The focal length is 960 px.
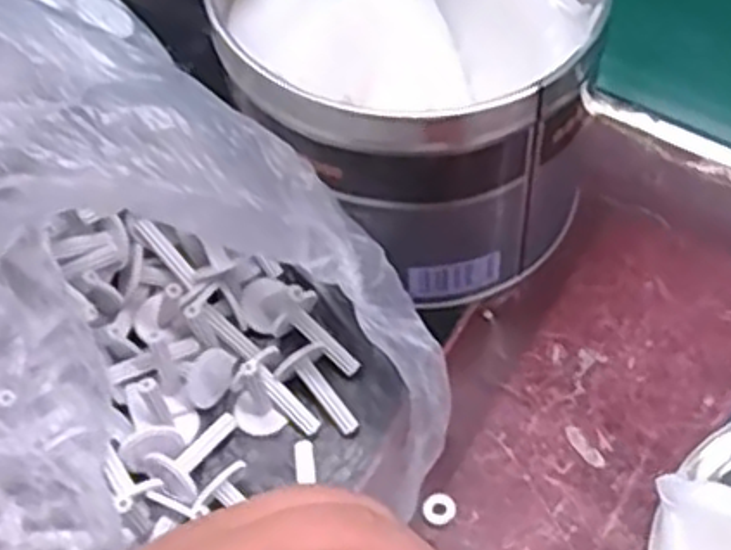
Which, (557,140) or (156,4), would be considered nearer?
(557,140)

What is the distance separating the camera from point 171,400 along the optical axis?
34.0 centimetres

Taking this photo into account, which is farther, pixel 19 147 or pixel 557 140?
pixel 557 140

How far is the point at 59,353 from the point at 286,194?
0.097 meters

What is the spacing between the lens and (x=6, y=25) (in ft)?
0.936

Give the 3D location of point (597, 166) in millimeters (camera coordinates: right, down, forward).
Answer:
(96, -45, 391)

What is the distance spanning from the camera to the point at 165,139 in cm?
27.2

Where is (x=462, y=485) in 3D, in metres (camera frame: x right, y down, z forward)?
(0.033, 0.071, 0.319)

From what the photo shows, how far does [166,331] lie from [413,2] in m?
0.150

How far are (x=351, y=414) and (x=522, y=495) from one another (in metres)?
0.065

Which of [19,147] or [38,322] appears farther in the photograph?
[38,322]

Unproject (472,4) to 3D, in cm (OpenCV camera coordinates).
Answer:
(4.1, -10.0, 36.1)

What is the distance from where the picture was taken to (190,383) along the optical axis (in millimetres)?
339

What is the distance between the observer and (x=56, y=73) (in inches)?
11.16

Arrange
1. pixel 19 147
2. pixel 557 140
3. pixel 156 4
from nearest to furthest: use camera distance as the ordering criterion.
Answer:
pixel 19 147 → pixel 557 140 → pixel 156 4

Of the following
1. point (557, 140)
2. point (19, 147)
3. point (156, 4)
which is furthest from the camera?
point (156, 4)

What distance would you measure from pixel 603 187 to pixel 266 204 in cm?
16.4

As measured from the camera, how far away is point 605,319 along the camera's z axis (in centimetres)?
35.0

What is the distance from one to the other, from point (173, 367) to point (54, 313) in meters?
0.043

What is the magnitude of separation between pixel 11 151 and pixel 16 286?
0.057m

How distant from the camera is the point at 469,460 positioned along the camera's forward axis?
0.324 metres

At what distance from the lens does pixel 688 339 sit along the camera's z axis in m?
0.344

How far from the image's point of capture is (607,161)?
393mm
